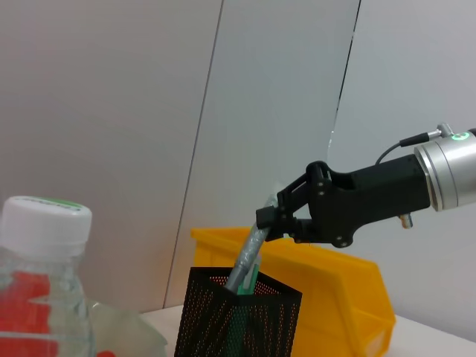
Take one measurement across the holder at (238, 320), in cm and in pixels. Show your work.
True span: about 10.0 cm
Edges: (182, 312), (299, 312)
Apparent span = 299 - 182 = 117 px
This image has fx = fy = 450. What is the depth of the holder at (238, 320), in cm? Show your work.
Distance = focal length * true span / apparent span = 450 * 10.0 / 117 = 38.5 cm
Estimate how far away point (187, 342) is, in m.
0.389
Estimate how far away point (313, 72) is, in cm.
81.3
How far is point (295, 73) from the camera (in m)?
0.765
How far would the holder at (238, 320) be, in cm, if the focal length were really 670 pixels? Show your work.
Distance = focal length * true span / apparent span = 670 * 10.0 / 117 = 57.3 cm
